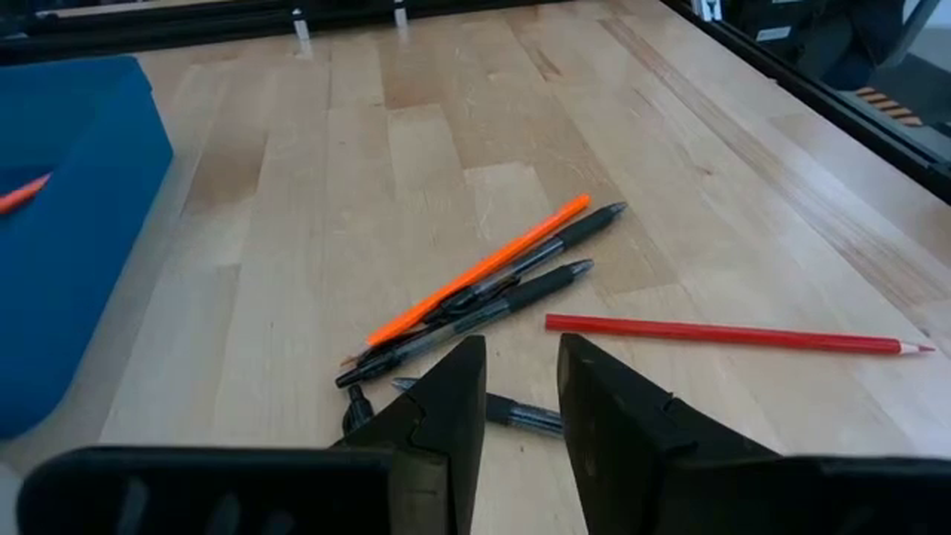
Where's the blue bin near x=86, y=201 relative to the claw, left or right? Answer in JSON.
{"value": "left"}
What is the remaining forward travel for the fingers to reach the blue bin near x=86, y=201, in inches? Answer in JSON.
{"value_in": 5.6}
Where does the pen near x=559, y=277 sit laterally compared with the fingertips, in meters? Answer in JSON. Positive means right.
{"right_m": 0.030}
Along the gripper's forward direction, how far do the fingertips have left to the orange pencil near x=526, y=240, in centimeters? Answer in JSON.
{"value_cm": 16.4}
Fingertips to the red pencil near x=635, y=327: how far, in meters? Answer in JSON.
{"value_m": 0.136}
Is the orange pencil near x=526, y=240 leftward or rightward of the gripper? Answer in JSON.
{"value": "right"}
